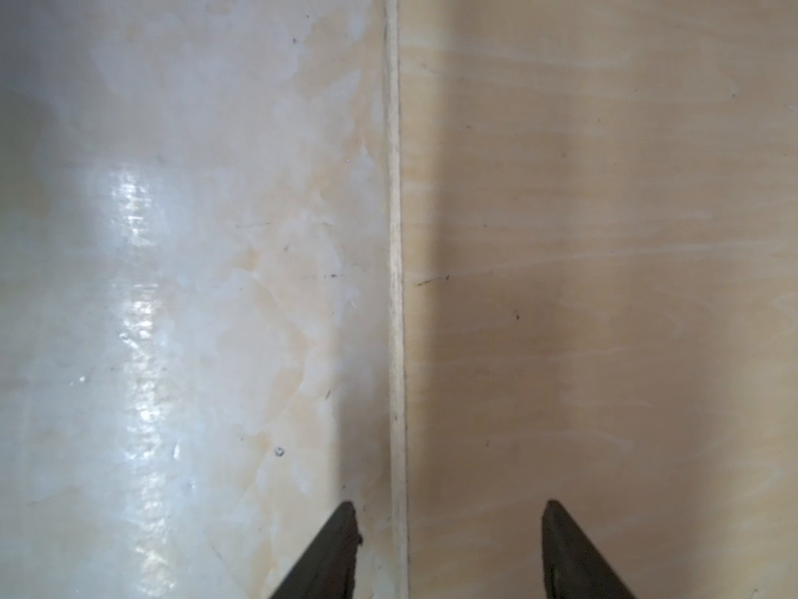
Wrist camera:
how far ahead of the gripper tips is the pale wooden board at x=680, y=211 along its axis
Use a full sentence. Only counting the approach direction, the pale wooden board at x=680, y=211 is forward of the fingertip plane by 9.2 cm.
which way to nudge the arm for the pale wooden board at x=680, y=211, left or right
Use a full sentence. In the photo, the pale wooden board at x=680, y=211 is found to the right of the gripper.
If I want the jaws centered on the pale wooden board at x=680, y=211 vertically in the wrist view, how far up or down do I go? Use a full sentence. For the arm to point straight at the pale wooden board at x=680, y=211, its up/down shift in the gripper's own frame is 5.8 cm up.
